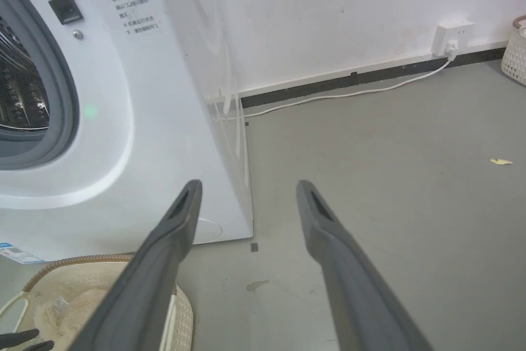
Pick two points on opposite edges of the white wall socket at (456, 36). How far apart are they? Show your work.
Physical size ~ 11.4 cm
Edge pixels: (433, 40), (472, 35)
Apparent size = sqrt((472 - 433)**2 + (40 - 35)**2) = 39 px
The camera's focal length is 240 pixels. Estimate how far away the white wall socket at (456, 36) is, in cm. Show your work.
Distance = focal length * physical size / apparent size = 240 * 11.4 / 39 = 70.2 cm
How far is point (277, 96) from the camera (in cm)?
85.1
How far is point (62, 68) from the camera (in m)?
0.26
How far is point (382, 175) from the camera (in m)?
0.58
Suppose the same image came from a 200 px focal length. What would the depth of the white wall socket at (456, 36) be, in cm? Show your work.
Distance = focal length * physical size / apparent size = 200 * 11.4 / 39 = 58.5 cm
